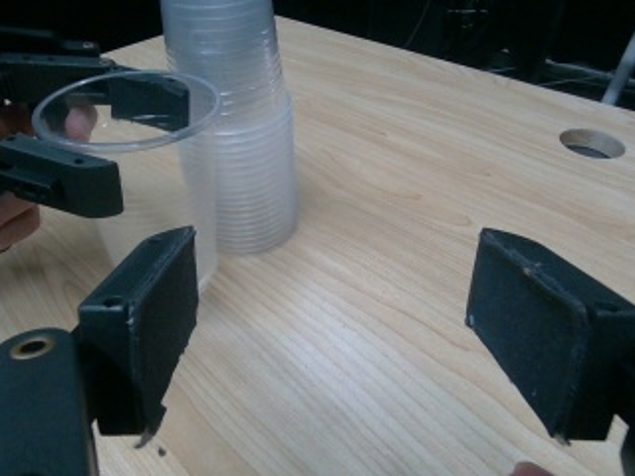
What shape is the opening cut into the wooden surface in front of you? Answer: Round
How long would a straight line from the cup @ [143, 179] to pixel [366, 32] be? Answer: 62.7 inches
Is pixel [292, 284] in front of pixel [366, 32], as seen from the camera? (yes/no) Answer: yes
How much distance separates the camera from pixel [366, 354]? Answer: 9.0 inches
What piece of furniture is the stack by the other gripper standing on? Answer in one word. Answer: Table
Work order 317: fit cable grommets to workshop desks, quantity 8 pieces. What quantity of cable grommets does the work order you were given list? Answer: The work order lists 8 pieces.
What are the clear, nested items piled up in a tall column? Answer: Plastic cups
Which lies at the greater depth: the cup @ [143, 179] or pixel [409, 181]? Answer: pixel [409, 181]
